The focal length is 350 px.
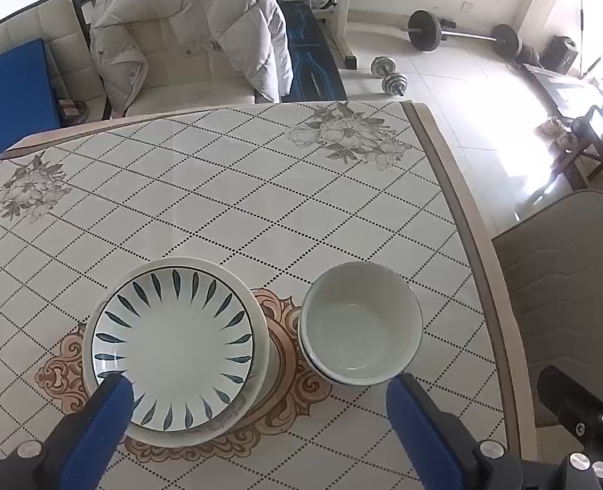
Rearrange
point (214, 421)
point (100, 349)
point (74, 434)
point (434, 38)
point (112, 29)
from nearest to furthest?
1. point (74, 434)
2. point (214, 421)
3. point (100, 349)
4. point (112, 29)
5. point (434, 38)

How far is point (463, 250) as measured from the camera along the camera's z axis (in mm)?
461

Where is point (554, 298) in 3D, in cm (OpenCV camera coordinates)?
(47.3, 8.3, 51.7)

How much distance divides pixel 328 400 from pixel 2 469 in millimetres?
349

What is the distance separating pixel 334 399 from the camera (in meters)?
0.361

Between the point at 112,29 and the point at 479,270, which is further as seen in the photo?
the point at 112,29

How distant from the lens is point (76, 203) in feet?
1.454

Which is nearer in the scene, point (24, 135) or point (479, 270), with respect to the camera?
point (479, 270)

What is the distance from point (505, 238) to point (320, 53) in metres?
1.300

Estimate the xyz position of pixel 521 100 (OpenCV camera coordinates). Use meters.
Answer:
(1.514, -1.004, 1.885)

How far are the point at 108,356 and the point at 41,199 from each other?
1.016ft

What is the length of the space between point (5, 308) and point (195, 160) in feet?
1.184

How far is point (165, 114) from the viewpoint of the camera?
1.780ft

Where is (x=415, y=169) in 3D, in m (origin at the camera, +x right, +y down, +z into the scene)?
(0.177, -0.118, 0.515)

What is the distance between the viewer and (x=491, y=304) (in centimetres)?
42.8

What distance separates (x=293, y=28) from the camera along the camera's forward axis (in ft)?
5.168

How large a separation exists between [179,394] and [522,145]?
6.829 ft

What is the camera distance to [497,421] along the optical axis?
35.9 centimetres

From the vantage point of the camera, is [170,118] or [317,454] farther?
[170,118]

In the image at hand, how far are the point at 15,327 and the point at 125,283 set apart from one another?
0.206m

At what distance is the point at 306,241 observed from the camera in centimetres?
44.4

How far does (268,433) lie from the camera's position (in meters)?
0.338

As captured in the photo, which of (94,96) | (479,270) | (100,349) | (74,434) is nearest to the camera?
(74,434)
